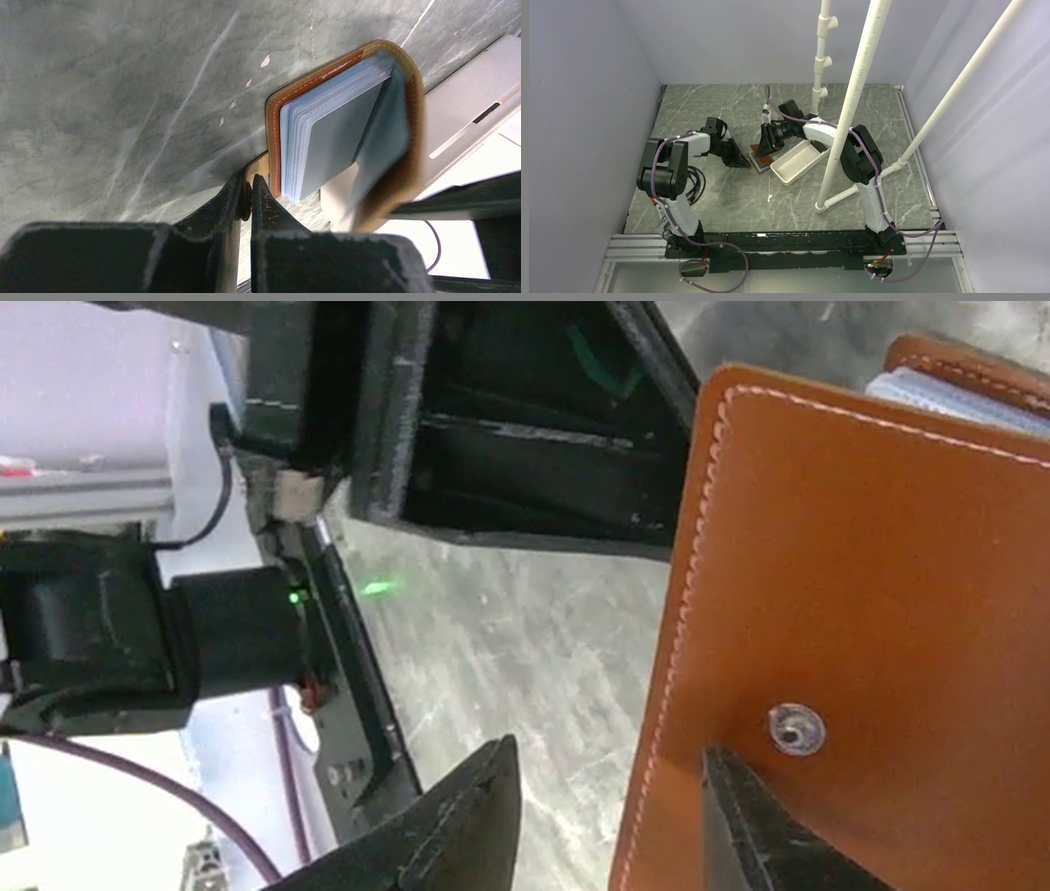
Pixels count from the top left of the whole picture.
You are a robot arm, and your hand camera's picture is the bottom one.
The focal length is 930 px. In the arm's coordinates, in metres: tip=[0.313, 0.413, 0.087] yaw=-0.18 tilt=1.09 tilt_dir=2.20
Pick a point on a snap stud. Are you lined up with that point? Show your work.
Snap stud: at (793, 727)
Going straight down, the gripper lands at: (646, 754)
Gap right in the picture ≈ 0.023 m
Gap up in the picture ≈ 0.008 m
Picture right, in the arm's axes = (cos(yaw), sin(yaw)) = (cos(-0.18), sin(-0.18)) = (0.984, -0.179)
Picture up, in the arm's axes = (-sin(yaw), cos(yaw)) = (0.179, 0.984)
Move = gap right × picture right + gap up × picture up = 0.023 × (0.984, -0.179) + 0.008 × (0.179, 0.984) = (0.024, 0.004) m
Target = tip + move = (0.313, 0.413) + (0.024, 0.004) = (0.337, 0.417) m
Distance to move = √(0.024² + 0.004²) = 0.024 m
Lined up (within 0.02 m)? 0.024 ≥ 0.02, so no
